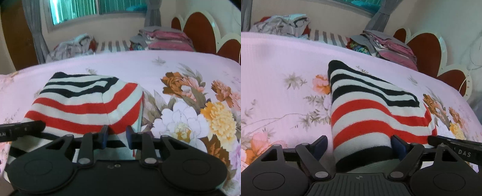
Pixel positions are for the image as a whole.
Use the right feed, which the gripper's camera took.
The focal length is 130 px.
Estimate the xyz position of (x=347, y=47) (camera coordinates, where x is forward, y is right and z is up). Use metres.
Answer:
(1.251, -0.137, 0.518)

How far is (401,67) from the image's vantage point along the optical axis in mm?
488

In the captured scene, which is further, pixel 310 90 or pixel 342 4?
pixel 342 4

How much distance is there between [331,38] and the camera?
4.315 feet

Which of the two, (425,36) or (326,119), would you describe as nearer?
(326,119)

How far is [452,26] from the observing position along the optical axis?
3.217ft

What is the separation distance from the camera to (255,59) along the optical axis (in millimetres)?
191

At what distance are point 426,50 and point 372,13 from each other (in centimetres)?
89.7

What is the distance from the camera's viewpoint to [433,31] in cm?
117.6

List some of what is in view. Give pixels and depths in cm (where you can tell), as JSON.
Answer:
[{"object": "folded striped garment", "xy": [373, 119]}, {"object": "bed", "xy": [274, 77], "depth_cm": 18.5}]

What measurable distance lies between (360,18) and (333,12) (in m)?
0.375

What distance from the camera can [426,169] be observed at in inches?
2.31

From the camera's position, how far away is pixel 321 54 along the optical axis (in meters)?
0.309

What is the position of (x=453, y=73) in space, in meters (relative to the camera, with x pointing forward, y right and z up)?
(0.947, 0.838, 0.246)

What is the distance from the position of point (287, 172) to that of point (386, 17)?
6.224 feet

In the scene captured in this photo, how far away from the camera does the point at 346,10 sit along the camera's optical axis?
1366 mm

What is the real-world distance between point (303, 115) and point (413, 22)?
1.913 metres

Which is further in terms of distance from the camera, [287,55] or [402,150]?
[287,55]
